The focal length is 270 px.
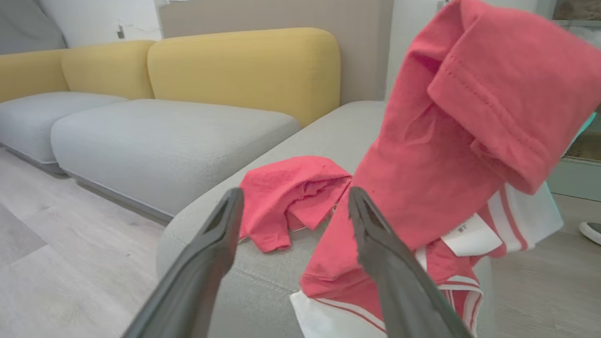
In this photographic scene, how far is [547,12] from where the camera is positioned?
37.87 inches

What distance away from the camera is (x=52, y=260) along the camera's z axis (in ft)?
2.927

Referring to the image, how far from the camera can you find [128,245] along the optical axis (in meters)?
0.951

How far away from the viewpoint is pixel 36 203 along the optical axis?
4.021 feet

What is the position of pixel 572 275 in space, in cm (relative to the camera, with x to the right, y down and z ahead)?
(80.2, 31.5, 74.1)

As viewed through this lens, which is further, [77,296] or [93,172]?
[93,172]

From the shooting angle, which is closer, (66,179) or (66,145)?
(66,145)

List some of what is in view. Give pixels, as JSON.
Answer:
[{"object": "hanging garment", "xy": [446, 139]}]

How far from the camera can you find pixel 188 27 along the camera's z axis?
5.643ft

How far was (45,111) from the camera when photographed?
137.4 cm

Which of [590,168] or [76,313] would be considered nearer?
[76,313]

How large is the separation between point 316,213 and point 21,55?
109.30 inches

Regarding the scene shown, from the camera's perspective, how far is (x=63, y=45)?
2.497 meters

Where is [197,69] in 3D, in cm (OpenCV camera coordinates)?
(-55.3, -53.2, 141.3)

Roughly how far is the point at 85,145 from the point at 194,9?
1.083m

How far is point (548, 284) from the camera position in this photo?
72.3cm

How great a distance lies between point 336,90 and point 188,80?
0.833 m

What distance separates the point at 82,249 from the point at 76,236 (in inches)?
4.20
